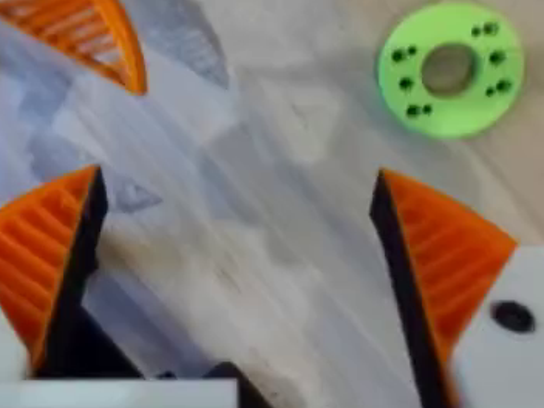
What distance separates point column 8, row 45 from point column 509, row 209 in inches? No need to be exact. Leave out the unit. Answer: 15
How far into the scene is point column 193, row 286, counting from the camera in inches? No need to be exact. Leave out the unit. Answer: 18
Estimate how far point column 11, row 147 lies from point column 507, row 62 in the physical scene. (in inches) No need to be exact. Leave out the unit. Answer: 14
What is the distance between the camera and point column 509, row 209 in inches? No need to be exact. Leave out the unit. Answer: 16
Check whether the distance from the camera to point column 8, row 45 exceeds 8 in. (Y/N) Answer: Y
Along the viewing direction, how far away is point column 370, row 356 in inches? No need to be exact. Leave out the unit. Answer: 18
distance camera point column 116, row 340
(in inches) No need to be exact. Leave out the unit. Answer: 18
